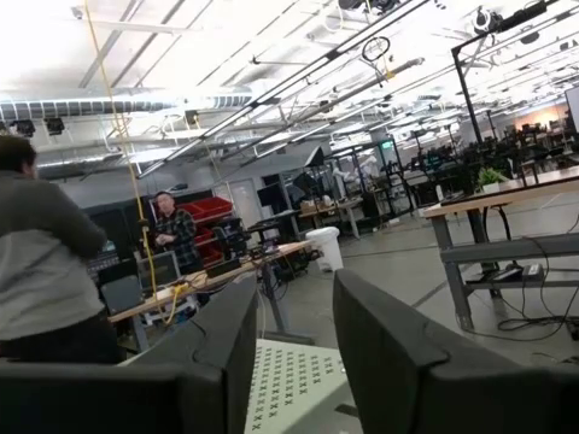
[request] Distance between pixel (251, 34) and pixel (105, 287) please
Answer in m. Just the number.
[reply] 3.03
[request] closer one? pixel (374, 358) / pixel (560, 323)
[reply] pixel (374, 358)
[request] Quick one: depth of pixel (251, 34) in m? Just the number.
[reply] 4.00
[request] closer to camera: pixel (105, 287) or pixel (132, 77)?
[reply] pixel (105, 287)
[request] Can you tell me whether pixel (502, 336) or pixel (332, 36) is closer to the camera?
[reply] pixel (502, 336)
